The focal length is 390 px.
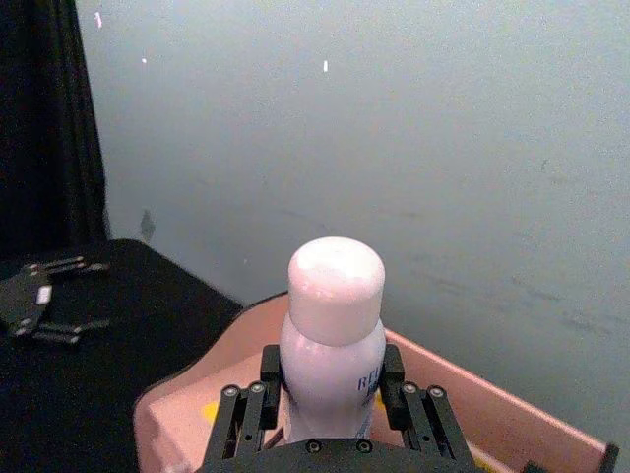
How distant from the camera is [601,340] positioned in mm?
302

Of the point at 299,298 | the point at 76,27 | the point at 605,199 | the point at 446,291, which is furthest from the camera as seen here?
the point at 76,27

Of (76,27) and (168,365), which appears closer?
(168,365)

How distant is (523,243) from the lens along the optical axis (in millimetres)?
326

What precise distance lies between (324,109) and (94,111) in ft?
2.313

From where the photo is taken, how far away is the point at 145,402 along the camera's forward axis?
309 mm

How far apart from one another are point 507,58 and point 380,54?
12.0 centimetres

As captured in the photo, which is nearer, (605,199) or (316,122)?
(605,199)

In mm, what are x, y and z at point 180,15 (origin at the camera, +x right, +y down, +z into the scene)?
(-201, -337, 584)

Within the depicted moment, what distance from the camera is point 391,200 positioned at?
0.405m

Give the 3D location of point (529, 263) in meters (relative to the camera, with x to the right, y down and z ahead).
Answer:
(0.183, 0.023, 0.326)

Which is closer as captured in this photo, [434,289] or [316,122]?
[434,289]

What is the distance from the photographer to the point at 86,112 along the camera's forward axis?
34.58 inches

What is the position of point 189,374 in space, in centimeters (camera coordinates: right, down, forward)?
(-10.6, 11.9, 33.2)

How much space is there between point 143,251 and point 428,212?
0.638 m

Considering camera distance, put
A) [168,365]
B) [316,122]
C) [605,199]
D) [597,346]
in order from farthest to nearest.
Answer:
[168,365], [316,122], [597,346], [605,199]

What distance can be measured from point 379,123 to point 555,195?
0.573 ft

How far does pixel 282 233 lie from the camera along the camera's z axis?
534 mm

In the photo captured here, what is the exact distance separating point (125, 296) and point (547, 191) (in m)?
0.611

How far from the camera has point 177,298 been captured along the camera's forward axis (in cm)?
64.2

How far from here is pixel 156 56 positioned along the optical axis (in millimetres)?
659

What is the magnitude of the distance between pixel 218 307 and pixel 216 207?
0.533ft

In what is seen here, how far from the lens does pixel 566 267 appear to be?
308mm
